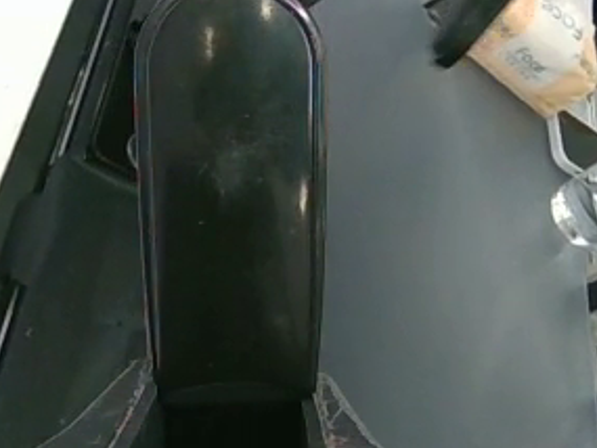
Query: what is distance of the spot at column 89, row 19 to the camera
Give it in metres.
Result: 0.529 m.
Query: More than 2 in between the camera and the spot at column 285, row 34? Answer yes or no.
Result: Yes.
